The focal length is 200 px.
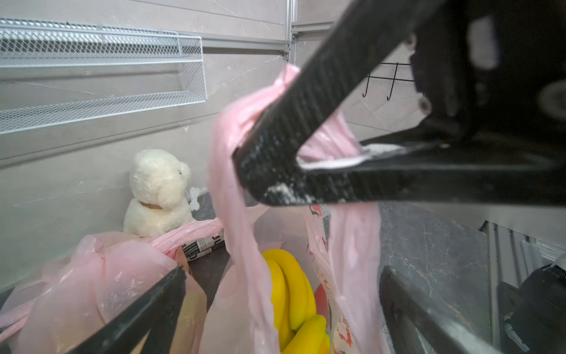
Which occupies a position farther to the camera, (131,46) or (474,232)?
(474,232)

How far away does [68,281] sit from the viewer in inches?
9.03

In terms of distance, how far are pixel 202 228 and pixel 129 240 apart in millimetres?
95

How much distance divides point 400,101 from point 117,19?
74.7 centimetres

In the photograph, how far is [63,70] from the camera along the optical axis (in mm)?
386

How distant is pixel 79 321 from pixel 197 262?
229mm

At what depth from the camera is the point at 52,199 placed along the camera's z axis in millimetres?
419

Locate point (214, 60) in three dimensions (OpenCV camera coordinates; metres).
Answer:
(-0.204, -0.305, 0.592)

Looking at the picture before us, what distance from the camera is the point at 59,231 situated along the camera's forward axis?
1.448ft

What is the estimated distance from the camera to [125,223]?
428 mm

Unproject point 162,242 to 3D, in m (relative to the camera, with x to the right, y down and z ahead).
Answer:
(-0.181, 0.104, 0.299)

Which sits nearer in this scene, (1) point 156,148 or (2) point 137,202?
(2) point 137,202

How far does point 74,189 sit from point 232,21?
588 millimetres

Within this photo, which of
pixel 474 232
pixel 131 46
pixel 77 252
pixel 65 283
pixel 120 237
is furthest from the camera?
pixel 474 232

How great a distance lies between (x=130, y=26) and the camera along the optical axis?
442mm

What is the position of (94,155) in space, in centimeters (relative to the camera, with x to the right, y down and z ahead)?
(-42.8, -2.9, 44.9)

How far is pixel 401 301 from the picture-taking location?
0.075 meters

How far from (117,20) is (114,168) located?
0.307 meters

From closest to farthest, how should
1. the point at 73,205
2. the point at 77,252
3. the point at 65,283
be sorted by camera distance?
1. the point at 65,283
2. the point at 77,252
3. the point at 73,205

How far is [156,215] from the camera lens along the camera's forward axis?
0.403 m

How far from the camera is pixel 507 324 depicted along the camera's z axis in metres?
0.332

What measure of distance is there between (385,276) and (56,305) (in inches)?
13.00

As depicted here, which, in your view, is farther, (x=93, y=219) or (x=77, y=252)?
(x=93, y=219)
